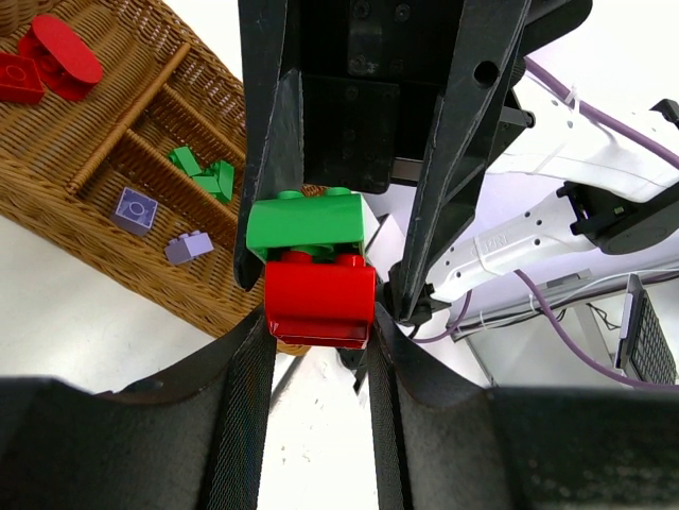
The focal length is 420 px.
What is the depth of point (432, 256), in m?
0.15
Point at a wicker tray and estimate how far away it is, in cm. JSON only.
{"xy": [166, 96], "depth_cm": 42.5}
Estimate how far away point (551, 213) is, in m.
0.45
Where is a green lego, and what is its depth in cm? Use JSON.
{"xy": [314, 223], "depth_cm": 11.0}
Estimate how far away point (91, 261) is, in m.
0.35
